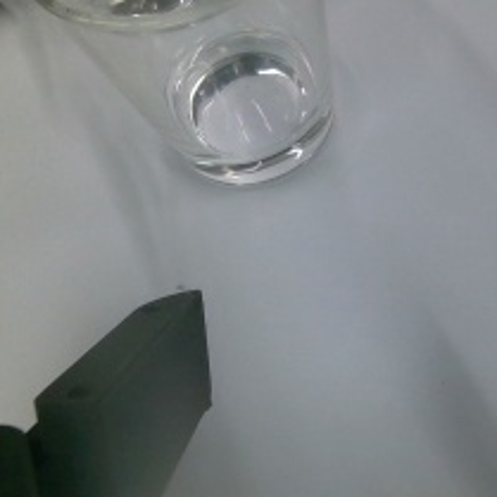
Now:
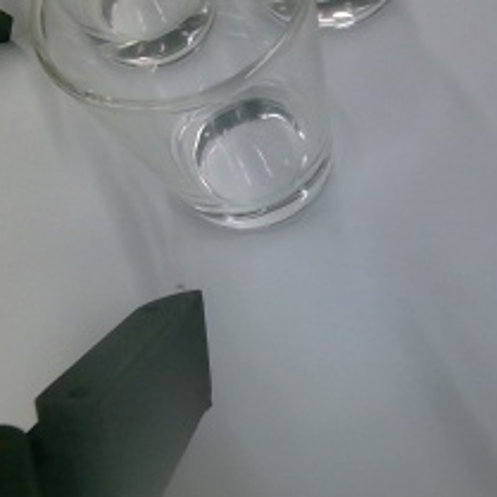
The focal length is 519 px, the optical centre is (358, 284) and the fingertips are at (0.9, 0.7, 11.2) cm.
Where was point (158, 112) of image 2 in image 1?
[147, 33]
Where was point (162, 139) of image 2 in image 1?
[156, 82]
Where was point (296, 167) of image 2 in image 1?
[295, 122]
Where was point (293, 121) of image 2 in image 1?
[294, 75]
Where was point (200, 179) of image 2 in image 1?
[197, 136]
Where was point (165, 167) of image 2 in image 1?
[158, 109]
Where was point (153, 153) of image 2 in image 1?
[144, 94]
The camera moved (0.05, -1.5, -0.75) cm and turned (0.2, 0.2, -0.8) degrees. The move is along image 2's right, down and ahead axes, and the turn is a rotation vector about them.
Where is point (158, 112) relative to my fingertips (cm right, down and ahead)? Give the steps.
Match in image 1: (147, 33)
Lens distortion: small
Without the rotation = (147, 33) rotated by (-0.2, -0.2, 0.8) degrees = (149, 32)
Parallax in y = 32 - 112 = -80 px
Pixels from centre = 32 - 284 = -252 px
Depth = (focal length × move down - pixels from centre × move ahead) / parallax = (519 × (-1.5) - (-252) × (-0.75)) / (-80) = (-778.5 - 189) / (-80) = -967.5 / (-80) = 12.1 cm
Right of the camera = (x - centre x) × depth / focal length = (158 - 358) × 12.1 / 519 = -4.7 cm
Down from the camera = (y - centre y) × depth / focal length = (112 - 284) × 12.1 / 519 = -4.0 cm
Offset = (right, down, depth) - fingertips = (-4.7, -4.0, 12.1) - (0.9, 0.7, 11.2) = (-5.6, -4.7, 0.9) cm
Between the fingers? no
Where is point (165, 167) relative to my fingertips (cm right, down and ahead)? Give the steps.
Match in image 1: (158, 109)
Lens distortion: small
Without the rotation = (158, 109) rotated by (-0.2, -0.2, 0.8) degrees = (159, 108)
Parallax in y = 108 - 167 = -59 px
Pixels from centre = 108 - 284 = -176 px
Depth = (focal length × move down - pixels from centre × move ahead) / parallax = (519 × (-1.5) - (-176) × (-0.75)) / (-59) = (-778.5 - 132) / (-59) = -910.5 / (-59) = 15.4 cm
Right of the camera = (x - centre x) × depth / focal length = (165 - 358) × 15.4 / 519 = -5.7 cm
Down from the camera = (y - centre y) × depth / focal length = (167 - 284) × 15.4 / 519 = -3.5 cm
Offset = (right, down, depth) - fingertips = (-5.7, -3.5, 15.4) - (0.9, 0.7, 11.2) = (-6.6, -4.2, 4.2) cm
Between the fingers? no
